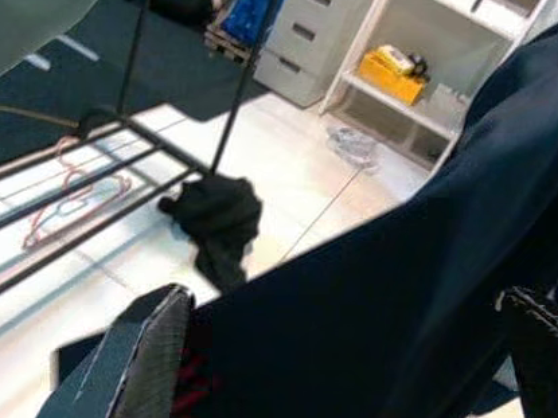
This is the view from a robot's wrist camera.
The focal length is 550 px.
The point at (26, 323): less than 0.4 m from camera?
Answer: No.
Range to the point at (123, 273)?
Answer: 1.15 m.
How much farther away does the point at (179, 249) sit than the point at (23, 305)?
Answer: 0.28 m.
Report the depth value at the point at (206, 281).
Answer: 1.24 m.
I need the actual distance from the point at (123, 243) to the point at (23, 305), not the on-screen one.
Answer: 0.27 m.
How far is the point at (155, 214) away from the point at (123, 273)?
Answer: 0.23 m.
depth of the point at (155, 214)
Answer: 1.34 m.
I want to know how far the point at (123, 243) is from the camera.
Answer: 1.22 m.
